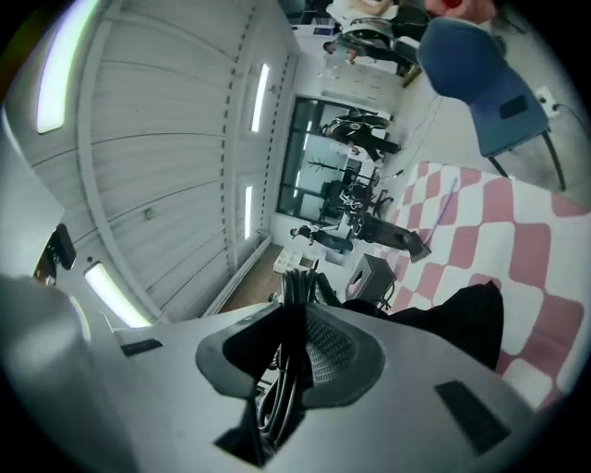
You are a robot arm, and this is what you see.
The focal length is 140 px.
> Need depth of the point at (351, 161) from the camera. Give it in metres. A rough figure will do.
3.2
> Which one is more in the foreground, the point at (316, 132) or the point at (189, 151)?
point at (189, 151)
> The point at (177, 256) or the point at (351, 162): which one is nearer the camera?
point at (177, 256)
> Please tell me the depth of the point at (309, 115) as seen from the camera. Give it in metres. A rough figure will do.
3.0
> How far apart are the point at (316, 132) and the point at (351, 162) in real space, point to point? Give it in metres. A rough figure will do.
1.2
> how far the point at (309, 115) from the point at (227, 185)
Give it in metres. A rough figure will do.
2.9
> How distant is the point at (189, 151) from the point at (177, 256)? Give it in metres. A rough figure will do.
1.5
> What is the distance between the camera and the point at (227, 185)? Give it in metres. A rough figure will do.
2.3
